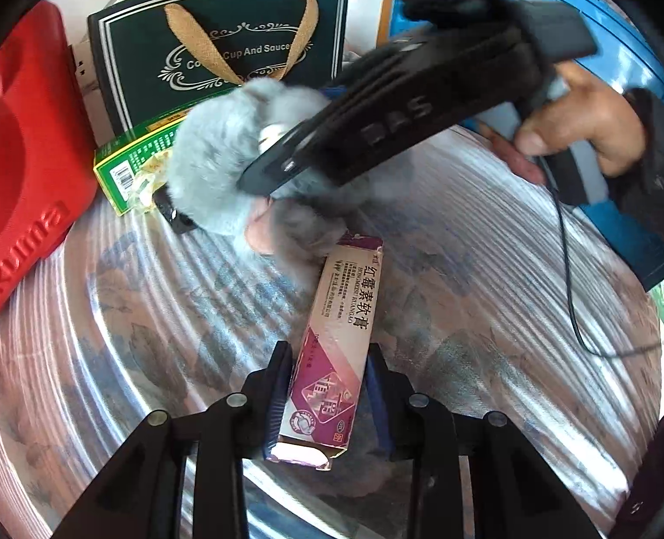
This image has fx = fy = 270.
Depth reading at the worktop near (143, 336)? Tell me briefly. The depth is 115 mm.
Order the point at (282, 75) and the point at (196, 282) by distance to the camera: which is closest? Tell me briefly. The point at (196, 282) is closest.
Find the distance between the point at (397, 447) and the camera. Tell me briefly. Looks like 59 mm.
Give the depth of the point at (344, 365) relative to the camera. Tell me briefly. About 104 mm.
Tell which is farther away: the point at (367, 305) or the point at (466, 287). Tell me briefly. It would be the point at (466, 287).
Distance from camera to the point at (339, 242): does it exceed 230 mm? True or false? false
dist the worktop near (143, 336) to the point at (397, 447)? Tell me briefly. Roughly 133 mm in a straight line.
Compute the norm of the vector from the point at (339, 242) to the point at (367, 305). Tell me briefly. It comes to 38 mm.
